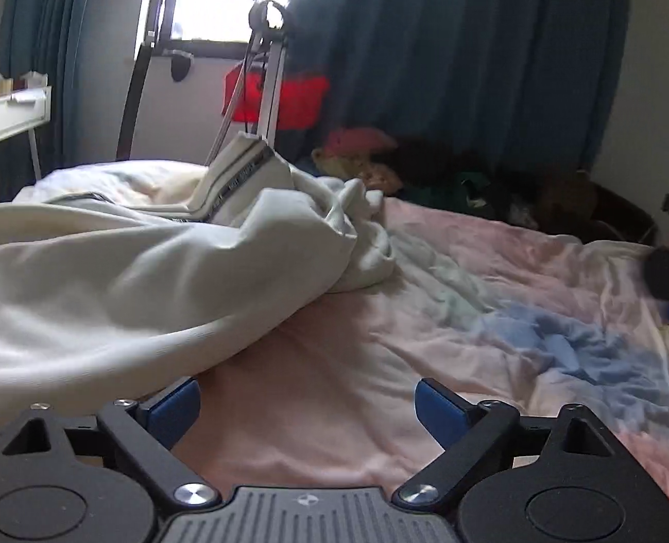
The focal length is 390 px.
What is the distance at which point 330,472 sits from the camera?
0.246m

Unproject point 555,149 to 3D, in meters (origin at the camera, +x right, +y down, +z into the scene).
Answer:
(1.221, -0.674, 1.759)

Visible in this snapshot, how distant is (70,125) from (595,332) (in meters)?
2.394

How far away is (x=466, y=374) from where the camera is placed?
347 mm

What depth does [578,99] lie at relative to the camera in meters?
1.624

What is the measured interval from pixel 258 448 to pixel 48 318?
211 mm

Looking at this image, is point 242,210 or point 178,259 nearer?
point 178,259

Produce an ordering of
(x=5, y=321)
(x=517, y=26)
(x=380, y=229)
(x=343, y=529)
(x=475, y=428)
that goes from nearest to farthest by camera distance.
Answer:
(x=343, y=529) → (x=475, y=428) → (x=5, y=321) → (x=380, y=229) → (x=517, y=26)

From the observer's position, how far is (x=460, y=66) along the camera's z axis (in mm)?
1578

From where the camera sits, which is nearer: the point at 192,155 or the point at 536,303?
the point at 536,303

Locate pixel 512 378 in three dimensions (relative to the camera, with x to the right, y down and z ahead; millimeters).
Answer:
(186, 109, 354)

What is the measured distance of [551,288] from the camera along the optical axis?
1.806 feet

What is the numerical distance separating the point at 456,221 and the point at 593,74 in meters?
1.830

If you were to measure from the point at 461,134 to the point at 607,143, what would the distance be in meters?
0.978

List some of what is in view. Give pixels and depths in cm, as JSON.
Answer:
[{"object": "cream-white garment", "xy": [99, 292], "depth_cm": 29.2}, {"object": "bed", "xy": [537, 318], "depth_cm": 46.0}]

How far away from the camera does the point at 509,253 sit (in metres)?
0.615

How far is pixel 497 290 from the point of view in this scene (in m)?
0.505

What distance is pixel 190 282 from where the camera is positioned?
302mm
